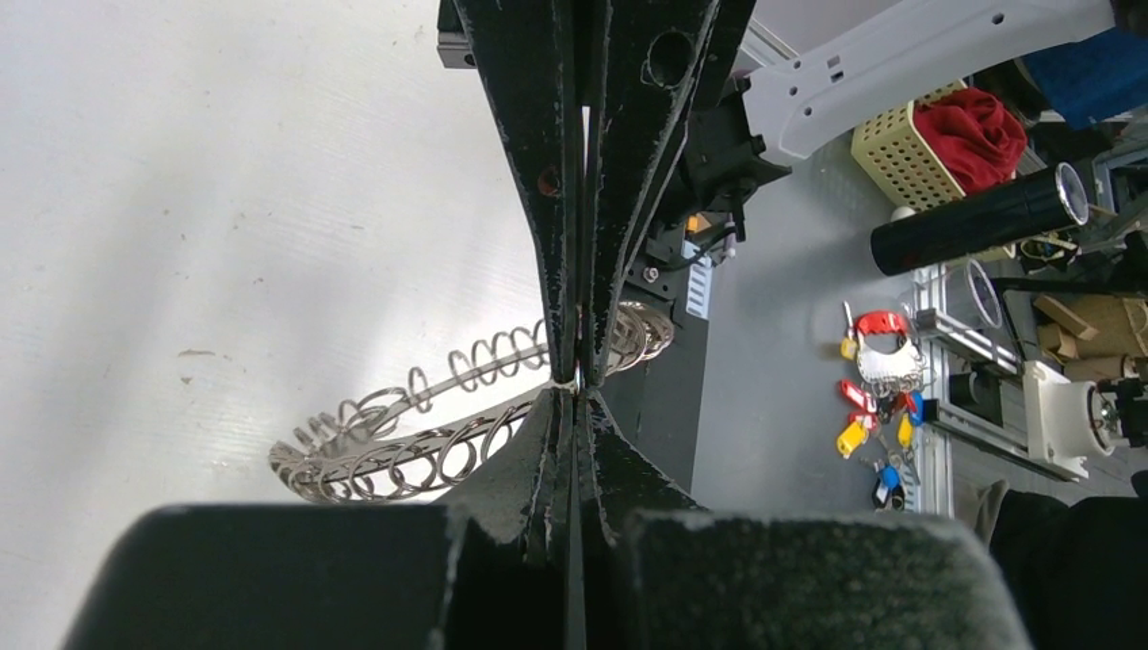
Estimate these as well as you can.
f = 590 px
Find the distance between the yellow basket located at (895, 156) and the camera. Use millimetres.
About 760 mm.
Find the distance between the red cloth and the camera. Use millimetres.
About 815 mm.
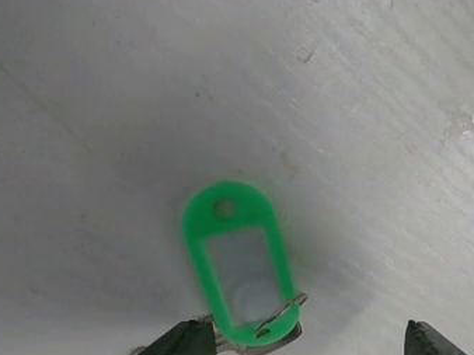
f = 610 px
Find the distance between the bright green plastic tag and the camera. Use millimetres.
About 140 mm.
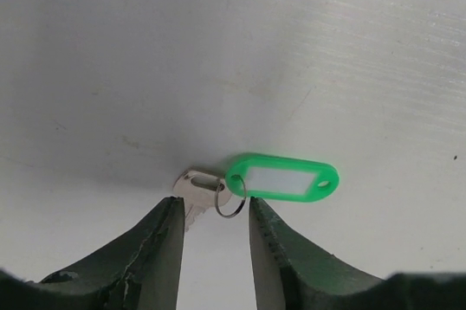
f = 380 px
Find the distance between the silver key and the camera. Use millimetres.
About 160 mm.
